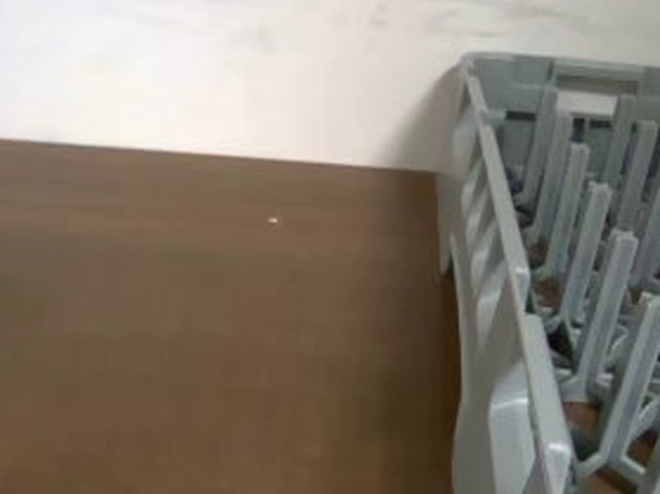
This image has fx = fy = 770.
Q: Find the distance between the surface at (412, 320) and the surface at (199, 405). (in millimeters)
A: approx. 137 millimeters
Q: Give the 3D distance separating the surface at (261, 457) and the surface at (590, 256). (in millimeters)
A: approx. 212 millimeters
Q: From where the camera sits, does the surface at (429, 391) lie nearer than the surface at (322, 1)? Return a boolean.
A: true
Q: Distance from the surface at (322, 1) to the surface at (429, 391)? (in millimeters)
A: approx. 316 millimeters
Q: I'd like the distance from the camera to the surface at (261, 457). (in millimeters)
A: approx. 343 millimeters
